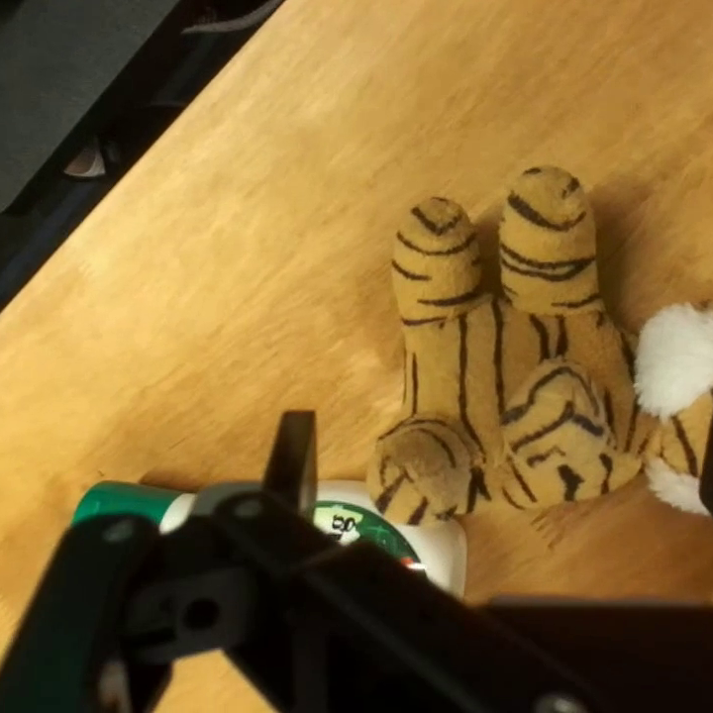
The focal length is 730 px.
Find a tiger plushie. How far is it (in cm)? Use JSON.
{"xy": [548, 412], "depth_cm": 17.0}
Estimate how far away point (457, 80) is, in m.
0.26
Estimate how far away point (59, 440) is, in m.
0.32
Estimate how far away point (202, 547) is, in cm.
11.3
